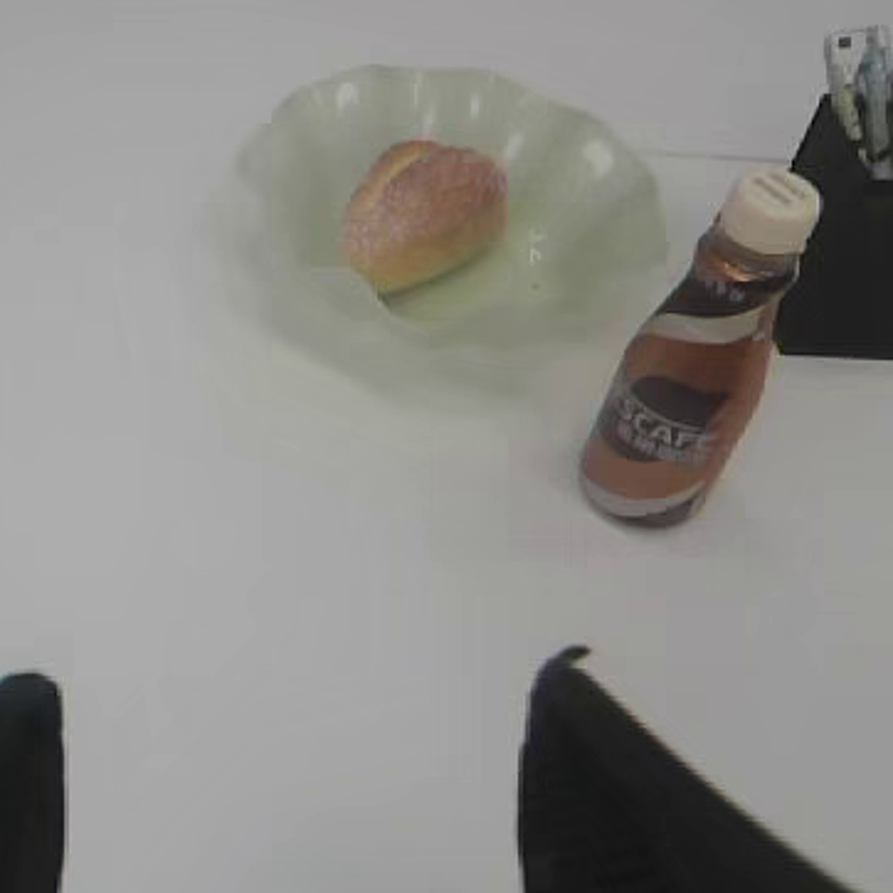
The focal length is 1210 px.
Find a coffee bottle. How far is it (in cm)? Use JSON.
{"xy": [691, 378], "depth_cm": 48.0}
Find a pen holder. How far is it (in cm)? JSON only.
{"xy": [889, 255], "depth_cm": 58.3}
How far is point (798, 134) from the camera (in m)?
0.764
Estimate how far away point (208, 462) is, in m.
0.554
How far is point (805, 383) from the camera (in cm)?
61.6
